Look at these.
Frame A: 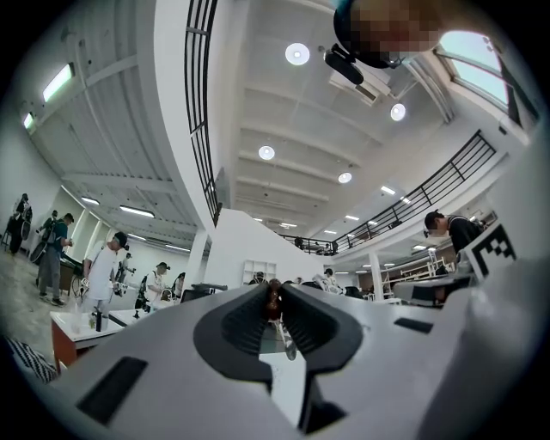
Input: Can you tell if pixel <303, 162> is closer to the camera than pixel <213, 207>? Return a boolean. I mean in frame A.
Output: False
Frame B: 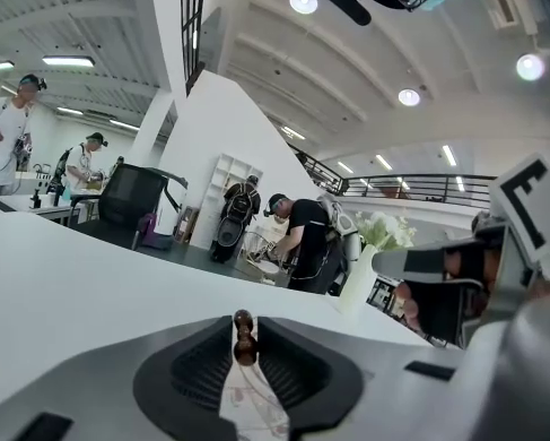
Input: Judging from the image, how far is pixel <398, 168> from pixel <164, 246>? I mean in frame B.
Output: 999 centimeters
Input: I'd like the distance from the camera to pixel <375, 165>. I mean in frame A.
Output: 493 centimeters
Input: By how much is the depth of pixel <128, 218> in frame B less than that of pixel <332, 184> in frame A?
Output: 602 centimeters
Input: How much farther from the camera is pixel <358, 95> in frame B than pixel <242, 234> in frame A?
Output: 115 centimeters
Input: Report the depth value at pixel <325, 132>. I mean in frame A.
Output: 451 centimeters
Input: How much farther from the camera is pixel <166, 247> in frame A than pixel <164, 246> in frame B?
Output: 322 centimeters
